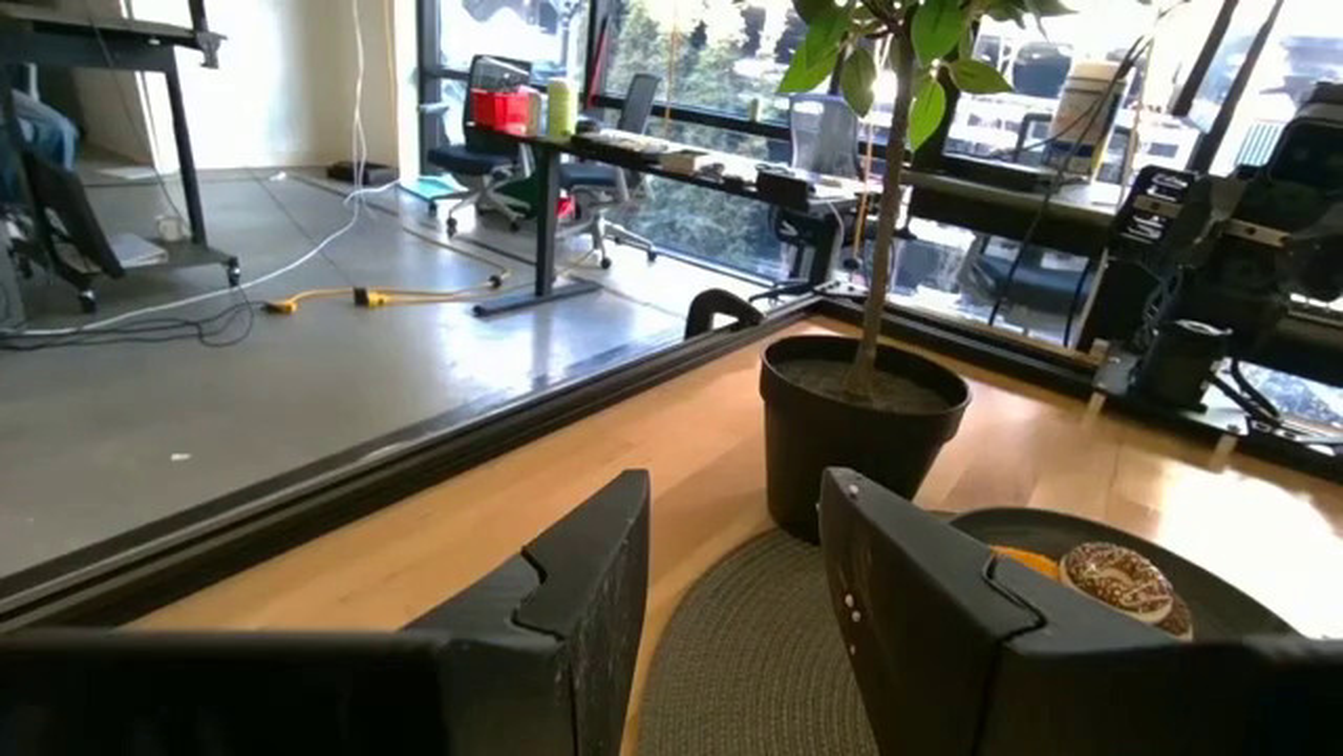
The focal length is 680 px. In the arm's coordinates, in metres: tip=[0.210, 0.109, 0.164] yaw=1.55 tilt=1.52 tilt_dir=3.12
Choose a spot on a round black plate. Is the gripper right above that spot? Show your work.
Round black plate: pixel (1041, 532)
Spot straight below the gripper: below the picture
Error right in the picture ≈ 0.233 m
Error up in the picture ≈ 0.249 m
Picture right, in the arm's axes = (cos(yaw), sin(yaw)) = (cos(1.55), sin(1.55)) = (0.021, 1.000)
Picture up, in the arm's axes = (-sin(yaw), cos(yaw)) = (-1.000, 0.021)
Move = error right × picture right + error up × picture up = 0.233 × (0.021, 1.000) + 0.249 × (-1.000, 0.021) = (-0.244, 0.238) m
New position = tip + move = (0.210, 0.109) + (-0.244, 0.238) = (-0.034, 0.347) m
Distance to move = √((-0.244)² + 0.238²) = 0.341 m
Lined up (within 0.02 m)? 0.341 ≥ 0.02, so no
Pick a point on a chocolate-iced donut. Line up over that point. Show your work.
Chocolate-iced donut: pixel (1106, 570)
Spot straight below the gripper: below the picture
Error right in the picture ≈ 0.227 m
Error up in the picture ≈ 0.185 m
Picture right, in the arm's axes = (cos(yaw), sin(yaw)) = (cos(1.55), sin(1.55)) = (0.021, 1.000)
Picture up, in the arm's axes = (-sin(yaw), cos(yaw)) = (-1.000, 0.021)
Move = error right × picture right + error up × picture up = 0.227 × (0.021, 1.000) + 0.185 × (-1.000, 0.021) = (-0.180, 0.231) m
New position = tip + move = (0.210, 0.109) + (-0.180, 0.231) = (0.030, 0.340) m
Distance to move = √((-0.180)² + 0.231²) = 0.293 m
Lined up before moving (within 0.02 m)? 0.293 ≥ 0.02, so no
